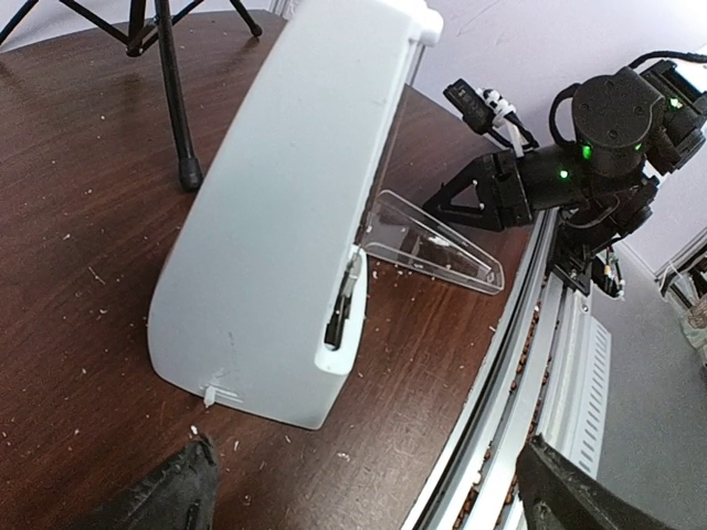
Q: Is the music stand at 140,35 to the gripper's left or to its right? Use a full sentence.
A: Relative to the end effector, the music stand at 140,35 falls on the left.
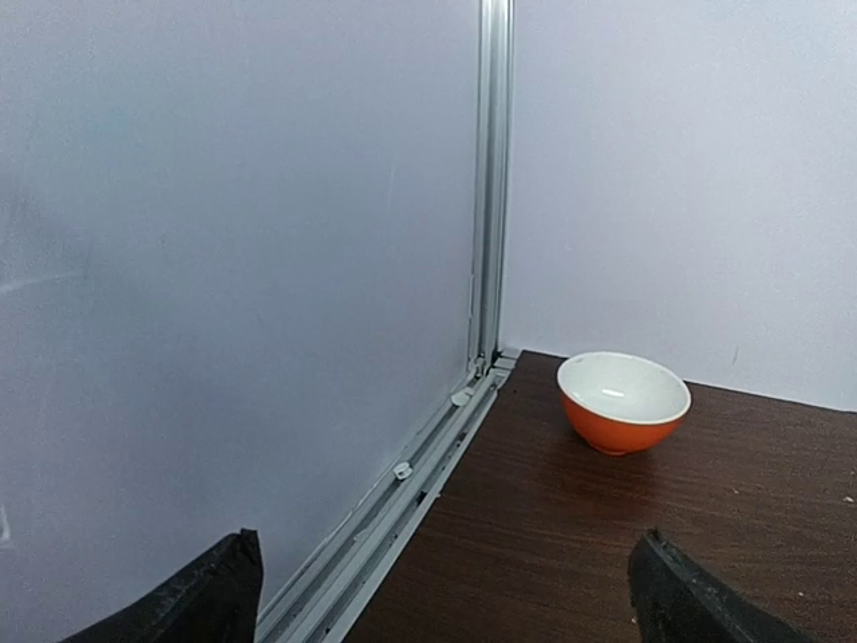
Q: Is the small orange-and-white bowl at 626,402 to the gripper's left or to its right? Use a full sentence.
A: Relative to the end effector, the small orange-and-white bowl at 626,402 falls on the right.
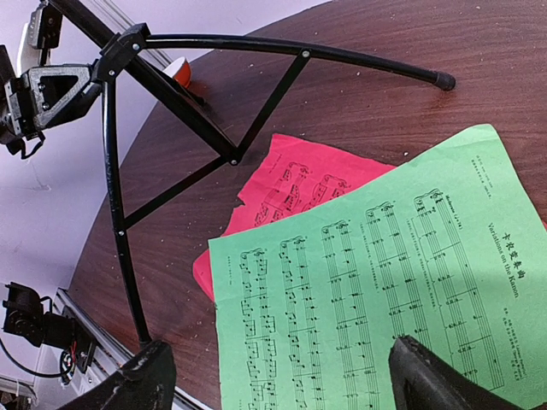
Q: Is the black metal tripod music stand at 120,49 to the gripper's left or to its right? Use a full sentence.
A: Relative to the end effector, the black metal tripod music stand at 120,49 falls on the left.
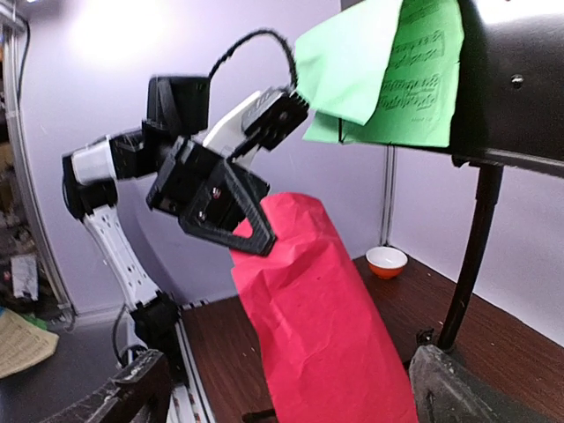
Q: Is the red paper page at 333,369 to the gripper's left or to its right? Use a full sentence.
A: Relative to the end effector, the red paper page at 333,369 falls on the right.
